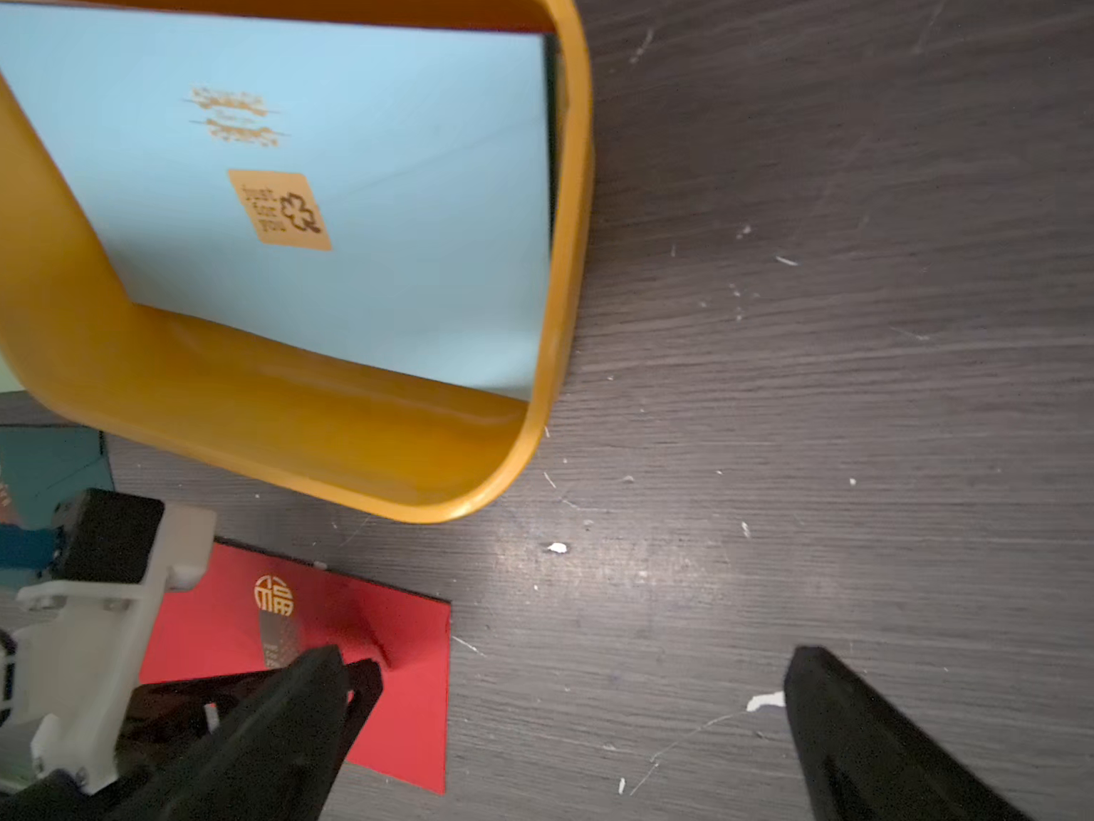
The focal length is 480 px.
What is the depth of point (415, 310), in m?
0.177
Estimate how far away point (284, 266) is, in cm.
18.3
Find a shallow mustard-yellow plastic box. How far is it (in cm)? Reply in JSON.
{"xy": [131, 359], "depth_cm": 21.6}
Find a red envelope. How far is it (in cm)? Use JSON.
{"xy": [263, 608], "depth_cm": 28.1}
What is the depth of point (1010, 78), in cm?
14.7
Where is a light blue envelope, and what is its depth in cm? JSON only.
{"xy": [159, 100], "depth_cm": 15.8}
